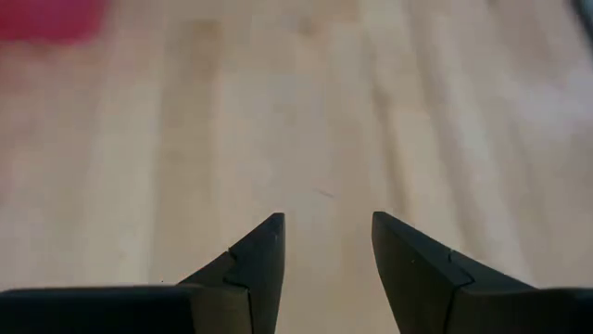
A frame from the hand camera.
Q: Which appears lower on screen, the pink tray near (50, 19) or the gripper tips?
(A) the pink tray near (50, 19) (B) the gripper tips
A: B
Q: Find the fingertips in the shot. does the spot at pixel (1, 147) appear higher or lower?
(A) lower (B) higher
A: B
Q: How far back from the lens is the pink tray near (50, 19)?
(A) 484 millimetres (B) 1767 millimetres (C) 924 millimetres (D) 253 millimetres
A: D
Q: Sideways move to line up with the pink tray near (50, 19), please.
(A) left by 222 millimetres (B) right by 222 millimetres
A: A
